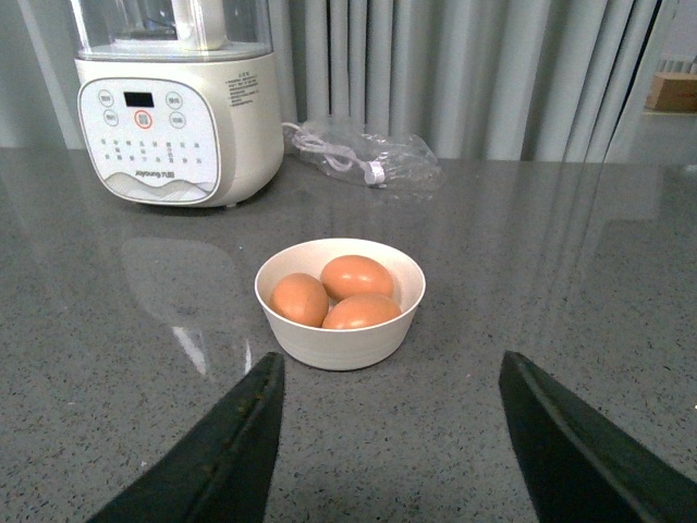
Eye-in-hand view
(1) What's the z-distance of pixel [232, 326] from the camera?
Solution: 0.331 m
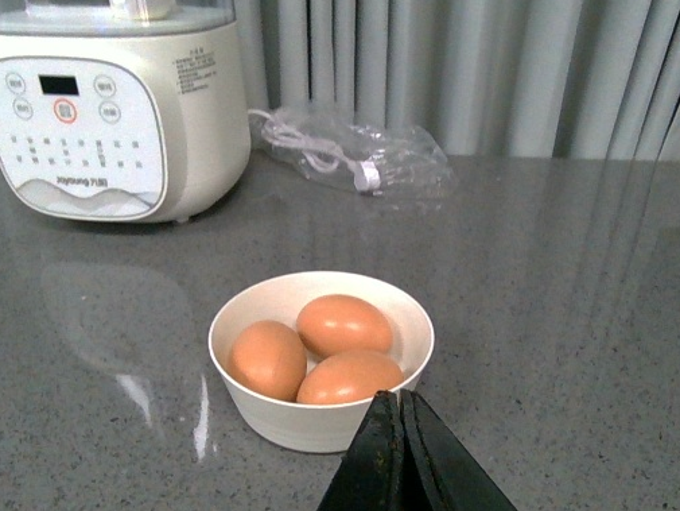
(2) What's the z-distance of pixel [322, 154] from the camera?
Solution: 0.613 m
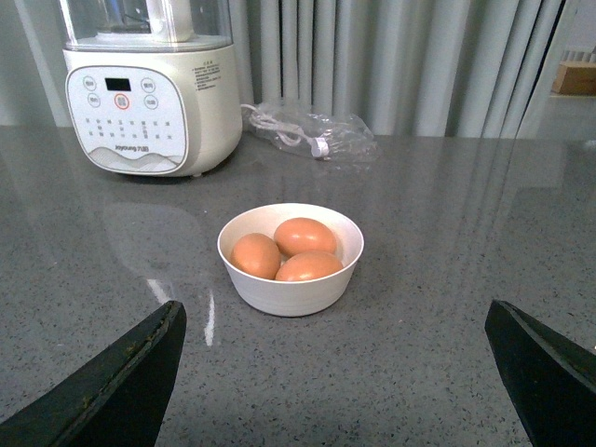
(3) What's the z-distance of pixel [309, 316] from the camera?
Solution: 0.292 m
